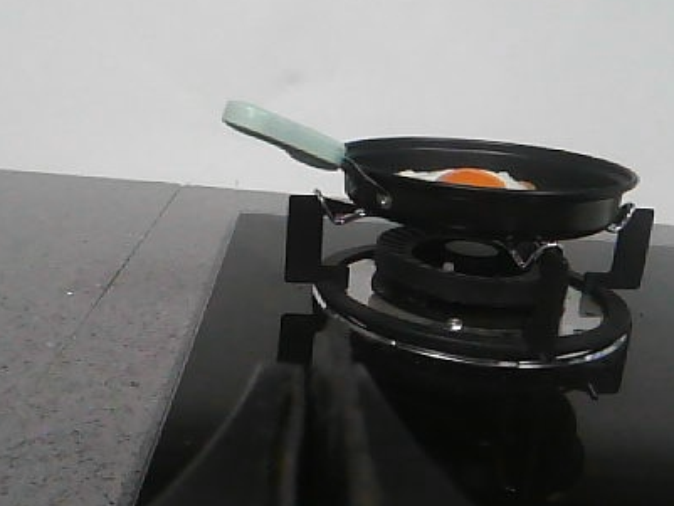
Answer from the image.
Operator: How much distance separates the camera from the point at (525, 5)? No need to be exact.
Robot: around 694 mm
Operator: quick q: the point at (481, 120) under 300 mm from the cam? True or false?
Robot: false
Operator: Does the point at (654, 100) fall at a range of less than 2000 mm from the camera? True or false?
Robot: true
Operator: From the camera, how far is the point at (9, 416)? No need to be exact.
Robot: around 333 mm
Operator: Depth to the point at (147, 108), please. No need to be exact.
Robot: around 715 mm
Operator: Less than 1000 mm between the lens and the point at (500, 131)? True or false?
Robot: true
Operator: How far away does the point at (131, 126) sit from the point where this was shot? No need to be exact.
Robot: around 721 mm
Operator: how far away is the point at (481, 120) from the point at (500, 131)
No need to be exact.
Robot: around 20 mm
